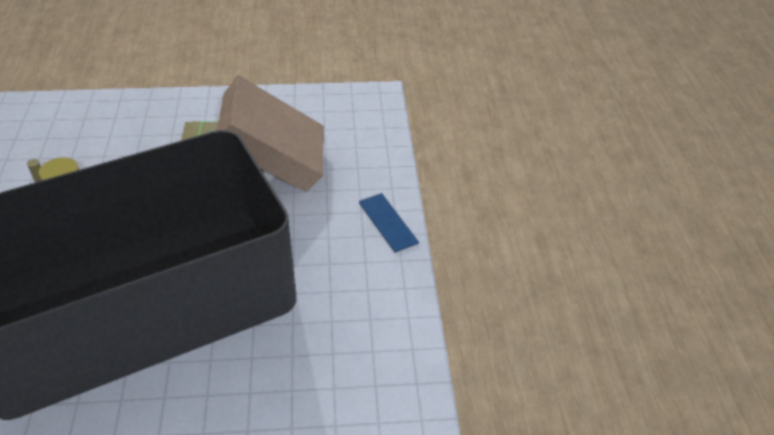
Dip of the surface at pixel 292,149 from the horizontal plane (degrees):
38 degrees
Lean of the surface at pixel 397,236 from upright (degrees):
90 degrees
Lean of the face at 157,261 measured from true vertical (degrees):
90 degrees
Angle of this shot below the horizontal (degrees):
45 degrees
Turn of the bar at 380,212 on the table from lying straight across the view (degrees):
62 degrees
